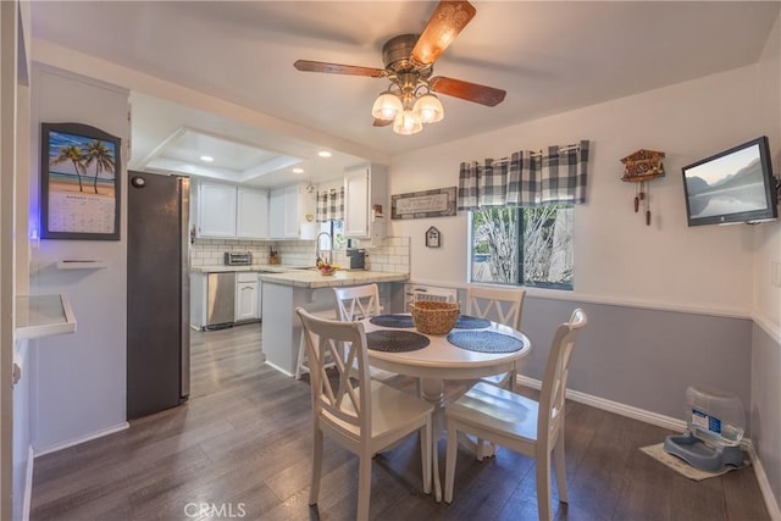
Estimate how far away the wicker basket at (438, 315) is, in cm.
181.0
